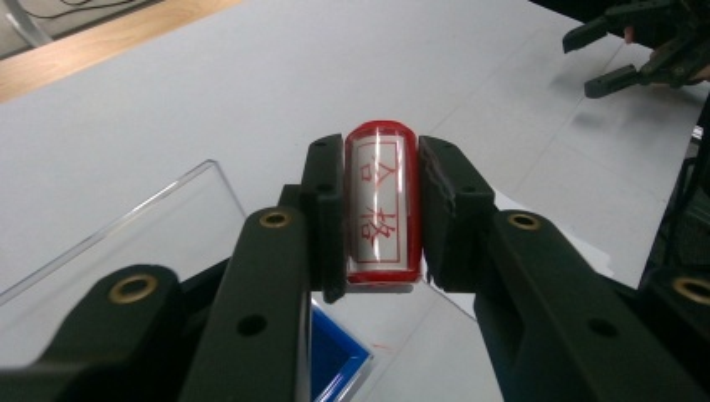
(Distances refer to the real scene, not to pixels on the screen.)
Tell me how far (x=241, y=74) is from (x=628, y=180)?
383 millimetres

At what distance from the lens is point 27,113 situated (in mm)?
314

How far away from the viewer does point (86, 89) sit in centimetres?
33.7

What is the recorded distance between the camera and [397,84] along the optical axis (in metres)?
0.38

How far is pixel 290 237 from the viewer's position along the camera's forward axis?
2.91 inches

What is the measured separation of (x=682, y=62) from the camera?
1.038 ft

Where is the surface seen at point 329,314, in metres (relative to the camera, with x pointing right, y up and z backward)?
(-0.017, -0.073, -0.237)

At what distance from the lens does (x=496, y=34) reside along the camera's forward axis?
1.490ft

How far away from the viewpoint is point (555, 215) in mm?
298

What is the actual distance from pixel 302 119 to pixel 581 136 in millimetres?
275

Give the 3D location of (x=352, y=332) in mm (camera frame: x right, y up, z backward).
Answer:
(-2, -83, -231)

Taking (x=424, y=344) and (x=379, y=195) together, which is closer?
(x=379, y=195)

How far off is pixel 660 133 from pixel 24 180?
1.900 ft

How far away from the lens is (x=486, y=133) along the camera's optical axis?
1.140 feet

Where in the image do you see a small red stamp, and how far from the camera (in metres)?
(382, 205), 0.102 metres

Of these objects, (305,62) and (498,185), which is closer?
(498,185)

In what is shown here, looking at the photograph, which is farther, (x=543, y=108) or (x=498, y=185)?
(x=543, y=108)

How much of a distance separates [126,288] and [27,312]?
23.2 centimetres
